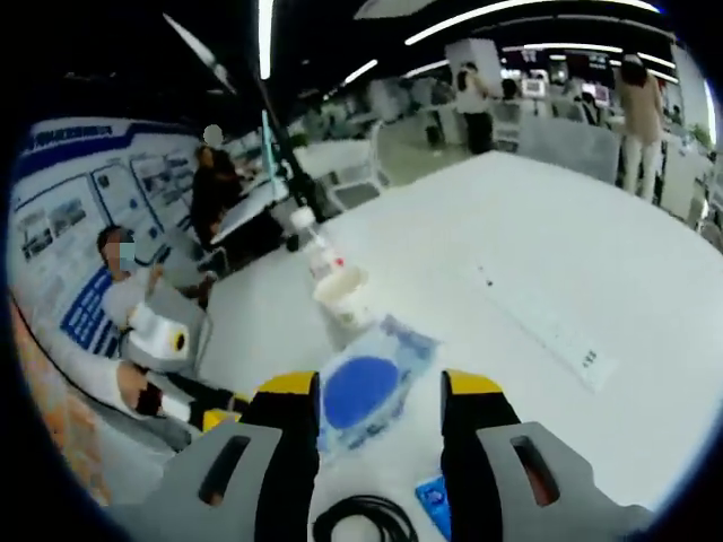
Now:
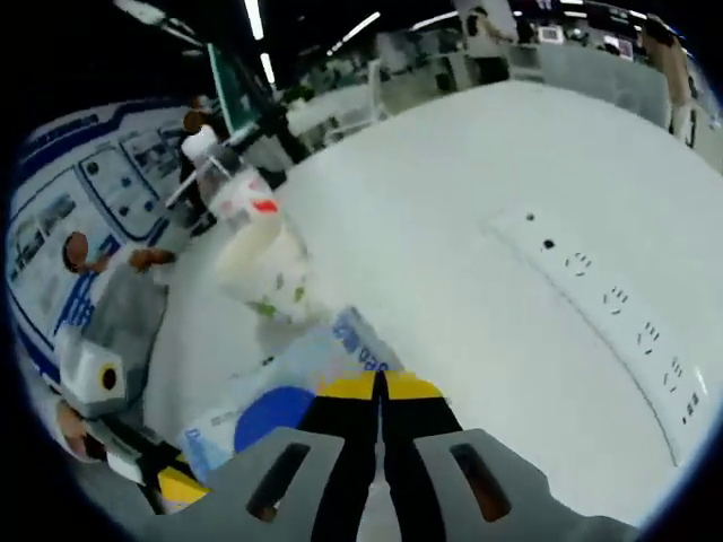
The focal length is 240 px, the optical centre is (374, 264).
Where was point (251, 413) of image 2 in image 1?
[338, 378]
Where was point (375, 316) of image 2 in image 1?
[405, 324]
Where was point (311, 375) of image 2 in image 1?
[377, 351]
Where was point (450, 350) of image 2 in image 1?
[442, 334]
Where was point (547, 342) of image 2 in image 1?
[486, 329]
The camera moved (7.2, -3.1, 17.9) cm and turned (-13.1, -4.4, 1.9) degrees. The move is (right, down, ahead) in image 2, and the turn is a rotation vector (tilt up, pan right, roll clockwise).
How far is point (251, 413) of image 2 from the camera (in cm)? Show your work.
In image 1: (338, 378)
Lens distortion: too large to triangulate
Estimated depth ~ 13.6 cm
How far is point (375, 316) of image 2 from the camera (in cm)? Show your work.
In image 1: (405, 324)
Lens distortion: small
Corrected for the turn = (405, 324) rotated by (13.1, 4.4, -1.9) degrees = (424, 267)
Parallax in x = 424 - 375 = 49 px
Pixels from centre = 424 - 374 = 50 px
Depth = (focal length * move right - pixels from centre * move ahead) / parallax = (240 * 7.2 - 50 * 17.9) / 49 = (1728 - 895) / 49 = 833 / 49 = 17.0 cm
